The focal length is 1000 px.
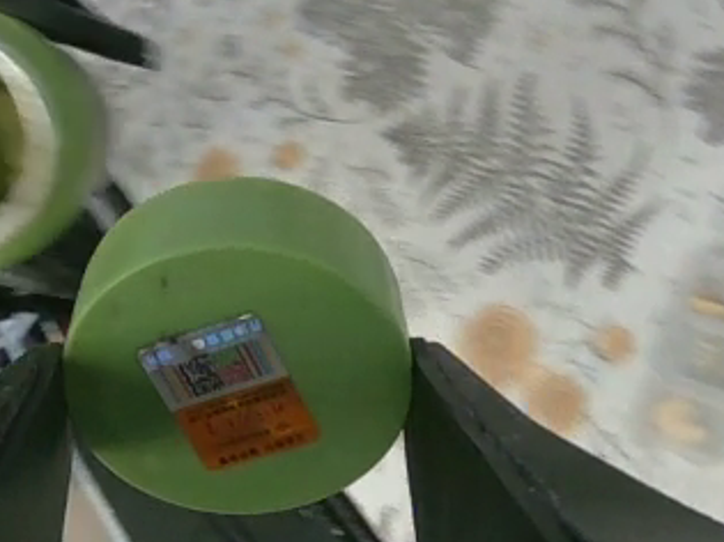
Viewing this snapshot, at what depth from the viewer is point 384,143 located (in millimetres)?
563

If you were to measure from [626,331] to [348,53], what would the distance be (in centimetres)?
22.8

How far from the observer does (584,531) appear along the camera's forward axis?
0.080m

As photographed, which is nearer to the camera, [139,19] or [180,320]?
[180,320]

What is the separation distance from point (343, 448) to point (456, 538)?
0.027 meters

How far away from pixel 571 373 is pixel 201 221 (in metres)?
0.381

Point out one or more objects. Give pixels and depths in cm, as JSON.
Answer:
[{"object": "green cap", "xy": [242, 345], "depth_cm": 13.2}]

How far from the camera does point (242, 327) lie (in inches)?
5.15

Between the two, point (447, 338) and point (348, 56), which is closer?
point (447, 338)

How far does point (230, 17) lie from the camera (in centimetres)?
63.7

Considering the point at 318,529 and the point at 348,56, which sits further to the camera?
the point at 348,56

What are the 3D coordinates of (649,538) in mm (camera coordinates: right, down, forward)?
(21, 20, 77)

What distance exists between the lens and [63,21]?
20.8cm

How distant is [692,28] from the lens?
0.485m

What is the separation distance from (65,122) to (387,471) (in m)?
0.399

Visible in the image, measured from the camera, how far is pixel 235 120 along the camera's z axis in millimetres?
621

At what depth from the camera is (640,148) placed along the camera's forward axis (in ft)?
1.608

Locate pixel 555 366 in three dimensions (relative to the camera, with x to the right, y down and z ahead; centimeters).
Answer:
(9.1, 4.5, 49.5)
